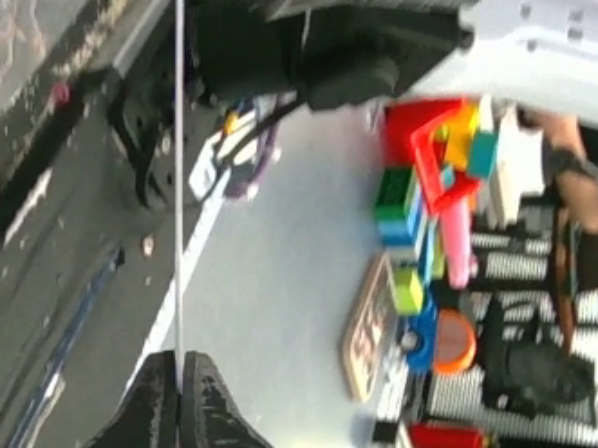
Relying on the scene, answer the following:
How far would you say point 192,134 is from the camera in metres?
0.447

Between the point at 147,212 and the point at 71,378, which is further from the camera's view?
the point at 147,212

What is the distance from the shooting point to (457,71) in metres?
0.409

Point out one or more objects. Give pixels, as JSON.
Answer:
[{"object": "card", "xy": [181, 192]}]

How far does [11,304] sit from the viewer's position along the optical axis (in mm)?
317

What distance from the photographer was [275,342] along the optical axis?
22.55 inches

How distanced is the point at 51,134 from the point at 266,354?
26.0cm

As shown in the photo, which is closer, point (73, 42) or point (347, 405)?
point (73, 42)

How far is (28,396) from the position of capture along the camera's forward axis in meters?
0.323

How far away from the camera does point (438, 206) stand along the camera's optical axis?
886mm

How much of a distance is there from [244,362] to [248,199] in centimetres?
11.0

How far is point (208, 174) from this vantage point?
0.477m

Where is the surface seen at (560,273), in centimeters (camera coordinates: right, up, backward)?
(113.4, -22.6, -363.1)

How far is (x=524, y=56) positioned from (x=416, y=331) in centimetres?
51.8

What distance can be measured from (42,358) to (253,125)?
0.239 m

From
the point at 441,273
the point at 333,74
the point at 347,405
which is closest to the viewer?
the point at 333,74

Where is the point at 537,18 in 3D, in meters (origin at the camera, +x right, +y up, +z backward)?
(0.112, 0.098, -0.401)

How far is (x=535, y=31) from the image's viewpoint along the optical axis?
40.0 centimetres
